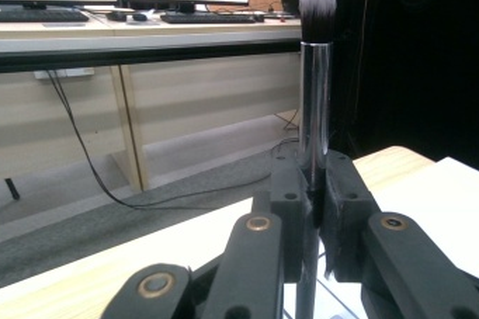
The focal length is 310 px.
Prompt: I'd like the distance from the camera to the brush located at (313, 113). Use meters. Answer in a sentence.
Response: Relative to the camera, the brush located at (313, 113) sits at a depth of 0.086 meters.

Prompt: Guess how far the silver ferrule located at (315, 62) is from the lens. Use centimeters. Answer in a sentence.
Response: Seen from the camera, the silver ferrule located at (315, 62) lies at a depth of 8.1 centimeters.

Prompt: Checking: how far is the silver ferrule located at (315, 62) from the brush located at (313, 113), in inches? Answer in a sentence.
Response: The actual distance between the silver ferrule located at (315, 62) and the brush located at (313, 113) is close to 0.5 inches.

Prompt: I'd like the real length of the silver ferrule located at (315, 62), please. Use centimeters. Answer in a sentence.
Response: The length of the silver ferrule located at (315, 62) is about 4.2 centimeters.

